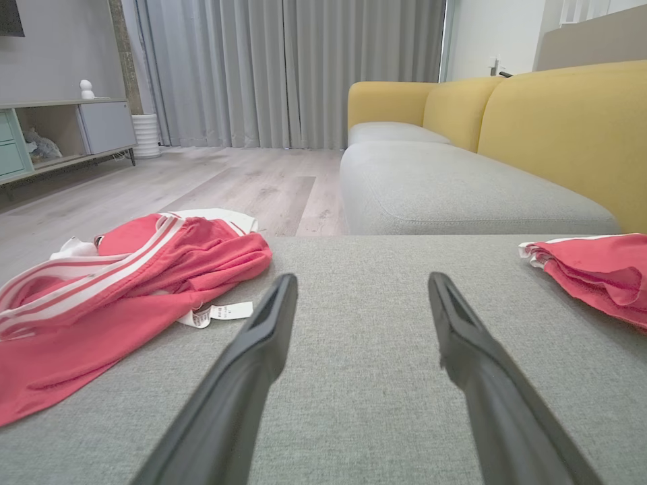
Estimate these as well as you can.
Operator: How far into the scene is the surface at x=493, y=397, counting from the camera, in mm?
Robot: 61 mm.
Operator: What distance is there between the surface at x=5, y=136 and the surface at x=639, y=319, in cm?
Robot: 243.2 cm.
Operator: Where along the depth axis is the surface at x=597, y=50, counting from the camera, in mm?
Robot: 1183 mm.
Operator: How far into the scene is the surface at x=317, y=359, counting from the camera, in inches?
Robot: 9.3 in.
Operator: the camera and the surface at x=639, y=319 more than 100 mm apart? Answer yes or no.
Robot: Yes.
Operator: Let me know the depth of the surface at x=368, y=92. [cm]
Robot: 275.3 cm.
